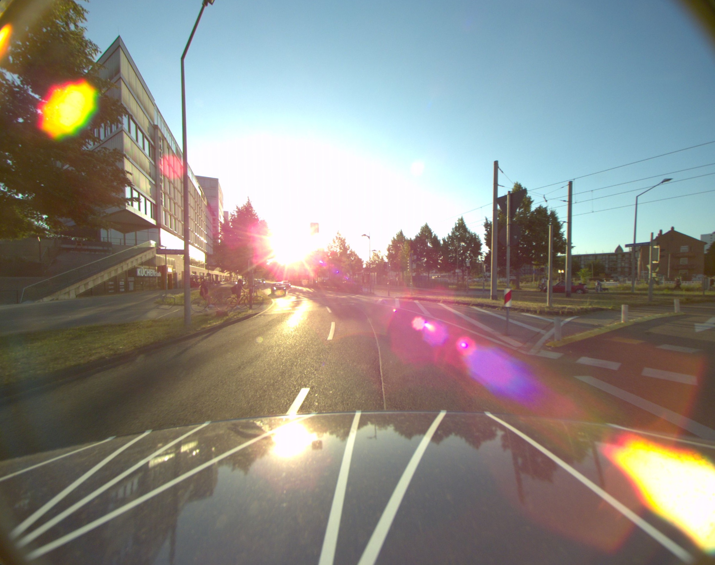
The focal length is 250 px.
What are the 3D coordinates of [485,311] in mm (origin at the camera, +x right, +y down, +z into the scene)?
(6087, 1264, 12101)

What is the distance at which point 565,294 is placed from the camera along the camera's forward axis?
2115 centimetres

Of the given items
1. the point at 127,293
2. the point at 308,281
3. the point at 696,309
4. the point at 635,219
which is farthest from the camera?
the point at 308,281

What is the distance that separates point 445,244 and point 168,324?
44075mm

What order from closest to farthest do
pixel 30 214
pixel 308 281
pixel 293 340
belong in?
pixel 293 340
pixel 30 214
pixel 308 281

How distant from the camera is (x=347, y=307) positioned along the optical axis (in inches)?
613

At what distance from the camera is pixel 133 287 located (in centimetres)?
3059

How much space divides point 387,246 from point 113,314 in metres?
55.9

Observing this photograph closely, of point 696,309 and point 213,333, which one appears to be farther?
point 696,309

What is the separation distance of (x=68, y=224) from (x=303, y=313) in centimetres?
921

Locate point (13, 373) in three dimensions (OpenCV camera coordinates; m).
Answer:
(-6.63, 1.68, 4.82)

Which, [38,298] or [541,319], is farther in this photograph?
[38,298]

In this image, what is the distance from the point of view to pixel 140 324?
401 inches

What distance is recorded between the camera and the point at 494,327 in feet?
27.5

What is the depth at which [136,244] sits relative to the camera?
37512 mm

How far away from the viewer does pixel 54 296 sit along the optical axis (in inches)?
767

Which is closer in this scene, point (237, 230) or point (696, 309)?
point (696, 309)

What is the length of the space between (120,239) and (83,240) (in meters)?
4.51

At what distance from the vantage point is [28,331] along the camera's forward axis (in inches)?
357

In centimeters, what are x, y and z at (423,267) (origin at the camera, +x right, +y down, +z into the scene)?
(1417, -390, 5511)

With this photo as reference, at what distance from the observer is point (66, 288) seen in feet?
67.8

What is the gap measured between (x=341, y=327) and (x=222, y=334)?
13.2 ft

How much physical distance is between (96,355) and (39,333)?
5.88m
